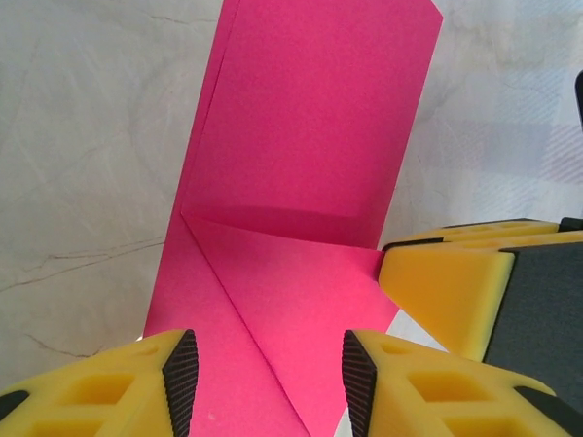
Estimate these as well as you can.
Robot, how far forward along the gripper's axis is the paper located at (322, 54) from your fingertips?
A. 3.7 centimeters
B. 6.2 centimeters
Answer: B
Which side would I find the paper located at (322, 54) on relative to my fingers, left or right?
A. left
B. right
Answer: B
